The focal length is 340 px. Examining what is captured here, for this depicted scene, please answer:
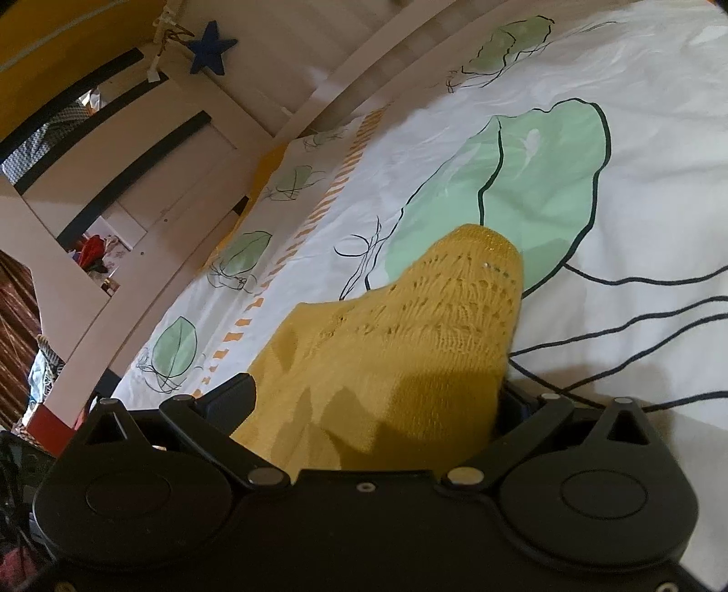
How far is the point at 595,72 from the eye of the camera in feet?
0.687

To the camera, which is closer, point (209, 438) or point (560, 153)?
point (209, 438)

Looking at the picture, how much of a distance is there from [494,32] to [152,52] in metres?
1.239

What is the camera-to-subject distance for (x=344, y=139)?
0.844m

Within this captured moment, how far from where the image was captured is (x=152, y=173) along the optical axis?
0.895 meters

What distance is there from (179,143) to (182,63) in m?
0.394

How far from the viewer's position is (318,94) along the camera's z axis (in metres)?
0.940

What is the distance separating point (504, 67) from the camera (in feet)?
1.369

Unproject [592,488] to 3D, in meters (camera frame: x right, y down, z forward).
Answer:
(0.042, 0.036, 0.046)

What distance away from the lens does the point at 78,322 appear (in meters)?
0.677

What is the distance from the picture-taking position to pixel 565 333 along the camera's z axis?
0.360 ft

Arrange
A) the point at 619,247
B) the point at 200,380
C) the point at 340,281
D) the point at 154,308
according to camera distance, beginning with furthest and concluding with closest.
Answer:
the point at 154,308
the point at 200,380
the point at 340,281
the point at 619,247

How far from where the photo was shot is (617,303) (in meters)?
0.097

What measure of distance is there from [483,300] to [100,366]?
979 millimetres

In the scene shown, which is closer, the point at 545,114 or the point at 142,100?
the point at 545,114

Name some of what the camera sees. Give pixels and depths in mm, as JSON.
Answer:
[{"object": "blue star", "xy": [209, 48], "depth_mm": 886}]

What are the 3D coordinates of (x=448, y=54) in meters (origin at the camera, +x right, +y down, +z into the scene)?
(0.206, -0.620, 0.685)
